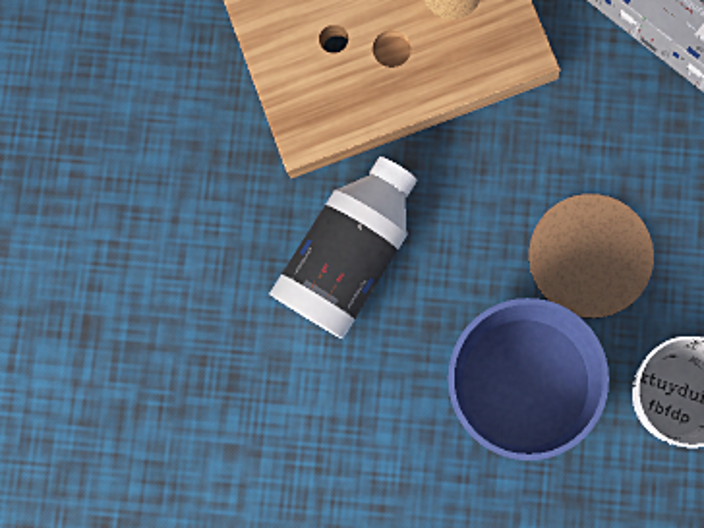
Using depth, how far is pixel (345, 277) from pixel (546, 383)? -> about 6.1 in
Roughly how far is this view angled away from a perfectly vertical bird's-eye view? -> about 9°
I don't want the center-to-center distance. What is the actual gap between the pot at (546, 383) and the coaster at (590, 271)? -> about 0.3 in
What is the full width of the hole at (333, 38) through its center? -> about 0.8 in
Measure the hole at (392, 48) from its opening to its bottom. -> about 0.5 in
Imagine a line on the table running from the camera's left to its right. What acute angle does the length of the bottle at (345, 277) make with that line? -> about 58°
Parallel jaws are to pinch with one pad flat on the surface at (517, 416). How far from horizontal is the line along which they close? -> about 90°
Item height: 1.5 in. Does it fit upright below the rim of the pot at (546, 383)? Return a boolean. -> true
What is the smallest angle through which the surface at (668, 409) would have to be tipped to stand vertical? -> about 90°
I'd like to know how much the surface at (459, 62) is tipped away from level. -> about 0°
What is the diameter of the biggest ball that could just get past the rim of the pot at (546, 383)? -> about 3.7 in
